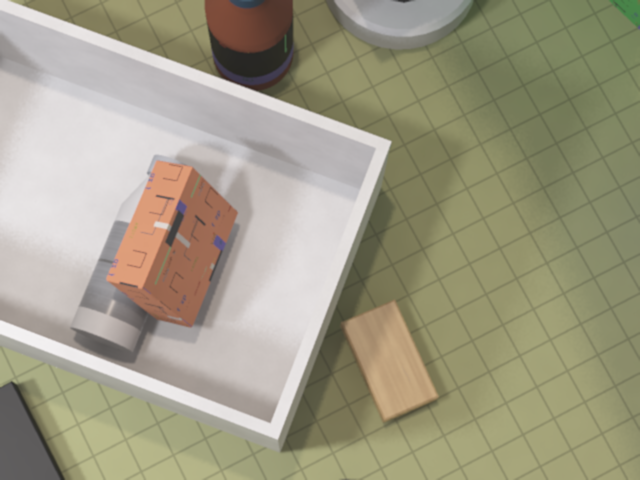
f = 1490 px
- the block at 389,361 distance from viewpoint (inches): 39.8
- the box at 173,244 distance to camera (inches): 37.8
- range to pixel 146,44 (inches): 42.3
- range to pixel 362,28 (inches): 41.4
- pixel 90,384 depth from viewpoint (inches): 40.3
